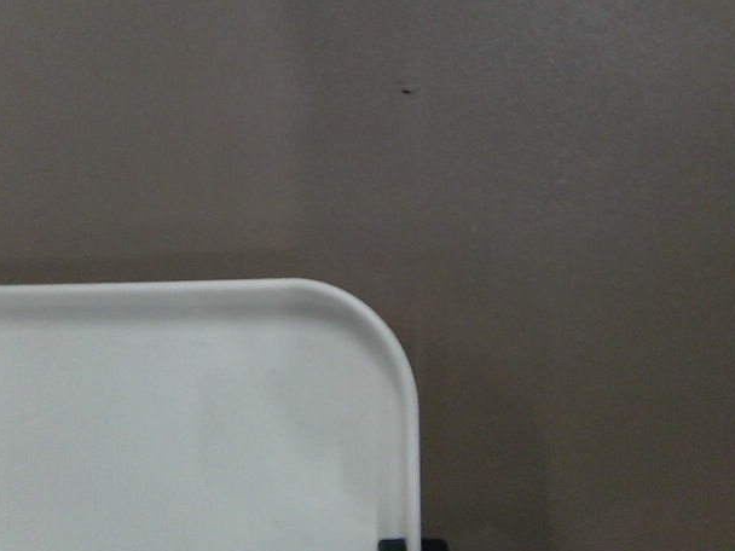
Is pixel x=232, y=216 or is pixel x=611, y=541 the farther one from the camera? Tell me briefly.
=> Pixel x=232, y=216.
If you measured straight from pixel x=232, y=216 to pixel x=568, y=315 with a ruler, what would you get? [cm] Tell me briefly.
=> Around 10.9 cm, point to point.
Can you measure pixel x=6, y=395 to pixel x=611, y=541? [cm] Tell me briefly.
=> Approximately 19.1 cm.
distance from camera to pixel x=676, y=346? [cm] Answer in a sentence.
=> The depth is 15.5 cm.
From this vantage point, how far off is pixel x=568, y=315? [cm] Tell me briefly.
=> Maybe 16.1 cm.
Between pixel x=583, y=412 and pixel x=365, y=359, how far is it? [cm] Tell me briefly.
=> Best guess: 6.4 cm.
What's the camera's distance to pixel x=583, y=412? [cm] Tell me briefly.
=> Roughly 16.0 cm from the viewpoint.
